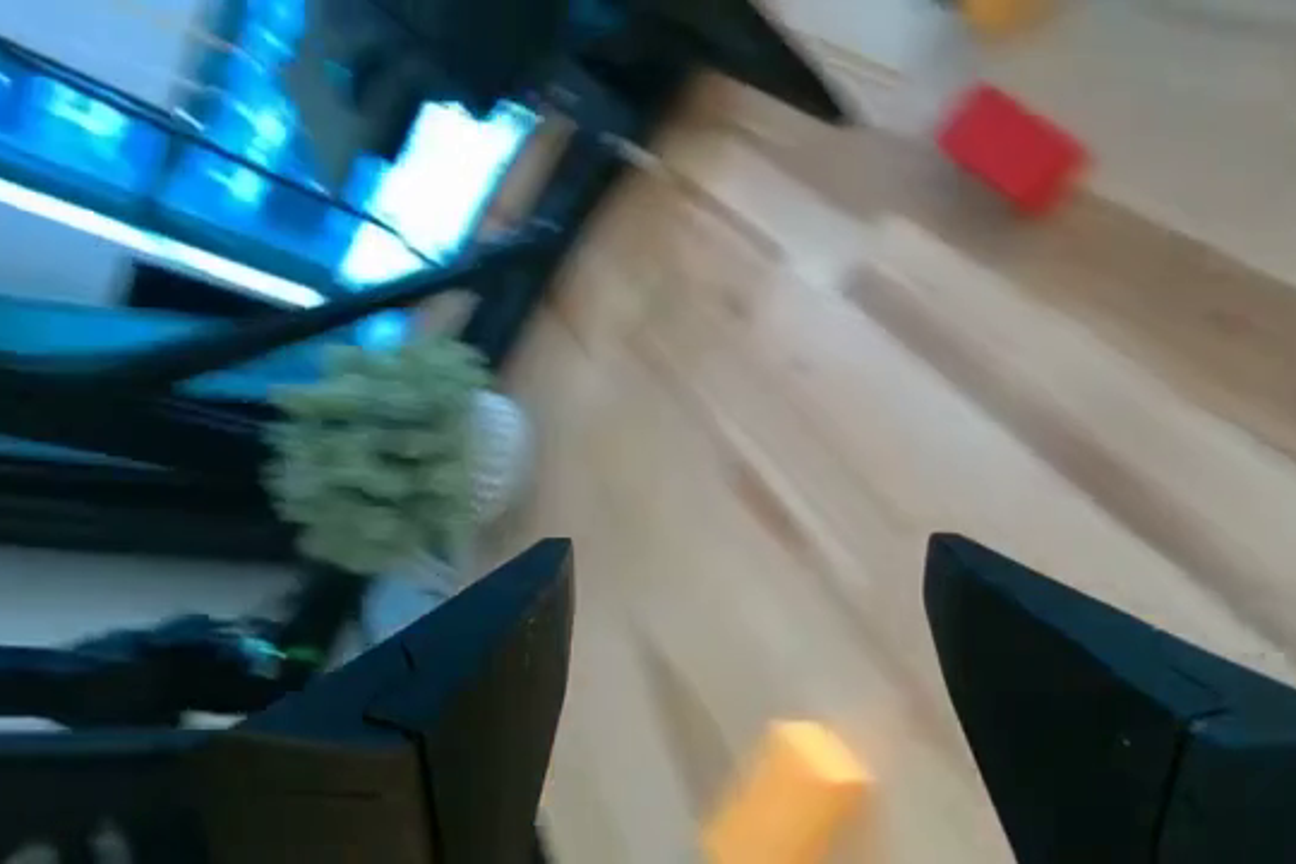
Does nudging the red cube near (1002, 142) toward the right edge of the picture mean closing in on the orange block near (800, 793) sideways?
No
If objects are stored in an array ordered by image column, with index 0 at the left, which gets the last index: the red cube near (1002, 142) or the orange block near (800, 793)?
The red cube
